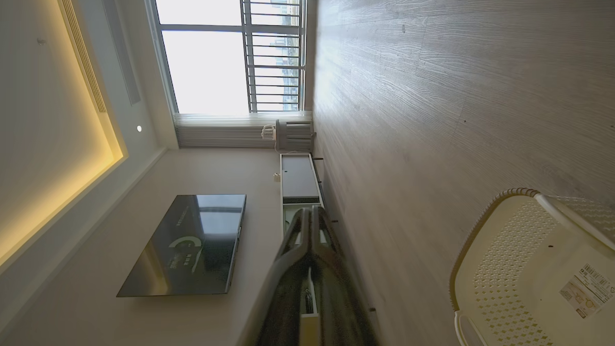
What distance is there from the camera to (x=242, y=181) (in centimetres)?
306.9

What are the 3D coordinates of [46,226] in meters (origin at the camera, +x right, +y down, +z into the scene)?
(-2.096, 0.431, 1.971)

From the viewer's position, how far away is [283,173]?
2.418 meters

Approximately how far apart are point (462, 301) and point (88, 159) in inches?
137.99

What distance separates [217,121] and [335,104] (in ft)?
7.301

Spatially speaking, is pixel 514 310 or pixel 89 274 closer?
pixel 514 310

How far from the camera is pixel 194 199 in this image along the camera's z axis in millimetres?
2627

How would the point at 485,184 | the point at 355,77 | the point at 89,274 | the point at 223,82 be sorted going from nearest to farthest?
the point at 485,184 < the point at 355,77 < the point at 89,274 < the point at 223,82

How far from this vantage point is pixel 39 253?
197.4cm

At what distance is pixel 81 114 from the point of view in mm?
2649

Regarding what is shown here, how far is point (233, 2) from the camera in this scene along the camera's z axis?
346.1 cm

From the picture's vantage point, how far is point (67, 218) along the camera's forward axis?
2.270m

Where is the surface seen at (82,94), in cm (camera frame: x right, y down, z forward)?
(-243.3, -84.8, 268.3)

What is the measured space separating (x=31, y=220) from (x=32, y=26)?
173.8 centimetres

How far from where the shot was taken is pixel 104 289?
183.7 cm

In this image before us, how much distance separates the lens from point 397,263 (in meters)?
1.105

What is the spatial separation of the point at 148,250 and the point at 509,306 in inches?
91.15

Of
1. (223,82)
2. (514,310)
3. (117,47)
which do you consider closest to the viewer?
(514,310)

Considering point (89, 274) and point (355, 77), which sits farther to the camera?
point (89, 274)

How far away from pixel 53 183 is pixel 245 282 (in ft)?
6.723

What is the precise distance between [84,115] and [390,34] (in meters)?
3.212

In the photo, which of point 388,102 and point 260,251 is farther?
point 260,251

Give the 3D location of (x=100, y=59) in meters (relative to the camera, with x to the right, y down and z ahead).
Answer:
(-2.410, -1.325, 2.883)
